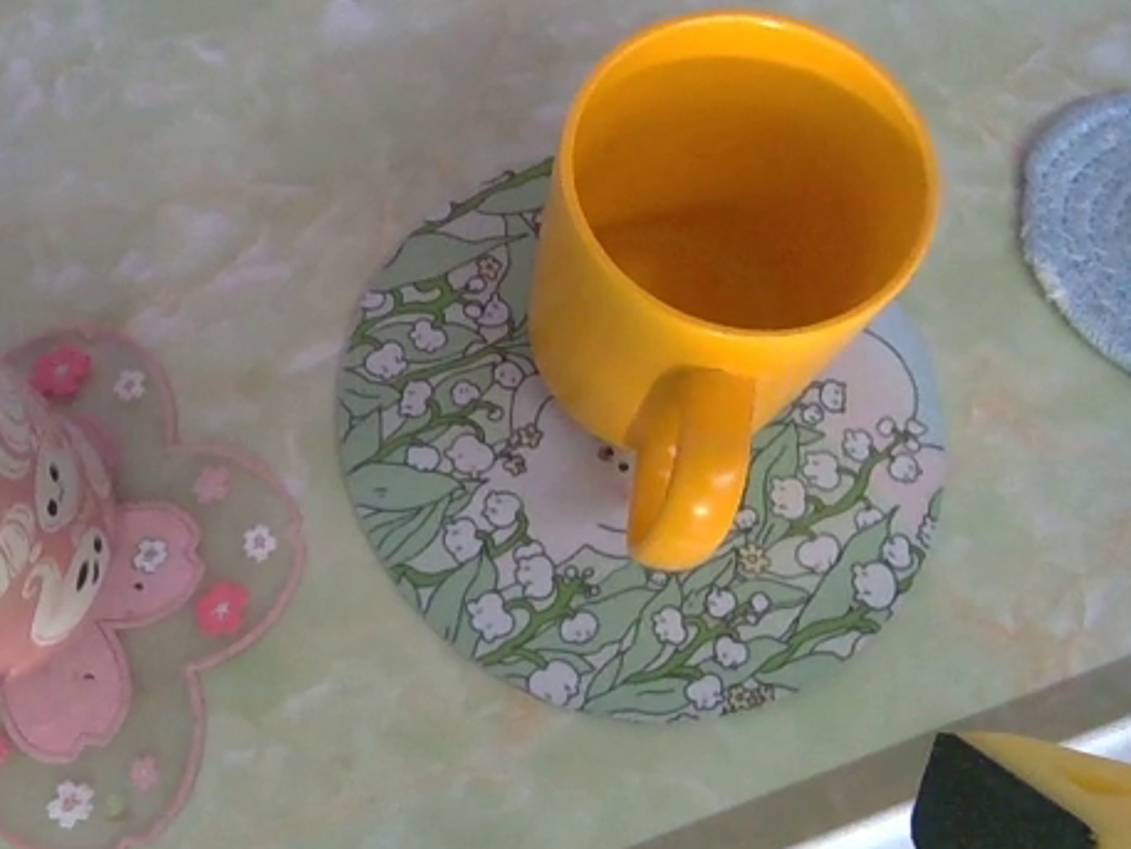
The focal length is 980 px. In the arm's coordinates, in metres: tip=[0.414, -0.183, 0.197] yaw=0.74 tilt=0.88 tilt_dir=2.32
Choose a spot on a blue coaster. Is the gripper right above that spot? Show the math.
Blue coaster: at (1129, 204)
Where the gripper would land: (453, 765)
Error right in the picture ~ 0.216 m
Error up in the picture ~ 0.171 m
Picture right, in the arm's axes = (cos(yaw), sin(yaw)) = (cos(0.74), sin(0.74)) = (0.738, 0.674)
Picture up, in the arm's axes = (-sin(yaw), cos(yaw)) = (-0.674, 0.738)
Move = error right * picture right + error up * picture up = 0.216 * (0.738, 0.674) + 0.171 * (-0.674, 0.738) = (0.044, 0.272) m
Goal = tip + move = (0.414, -0.183) + (0.044, 0.272) = (0.458, 0.089) m
Distance to move = sqrt(0.044**2 + 0.272**2) = 0.276 m
Lined up (within 0.02 m)? 0.276 >= 0.02, so no
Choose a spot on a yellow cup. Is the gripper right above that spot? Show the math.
Yellow cup: at (733, 243)
Where the gripper would land: (453, 765)
Error right in the picture ~ 0.083 m
Error up in the picture ~ 0.147 m
Picture right, in the arm's axes = (cos(yaw), sin(yaw)) = (cos(0.74), sin(0.74)) = (0.738, 0.674)
Picture up, in the arm's axes = (-sin(yaw), cos(yaw)) = (-0.674, 0.738)
Move = error right * picture right + error up * picture up = 0.083 * (0.738, 0.674) + 0.147 * (-0.674, 0.738) = (-0.038, 0.164) m
Goal = tip + move = (0.414, -0.183) + (-0.038, 0.164) = (0.376, -0.019) m
Distance to move = sqrt((-0.038)**2 + 0.164**2) = 0.168 m
Lined up (within 0.02 m)? 0.168 >= 0.02, so no
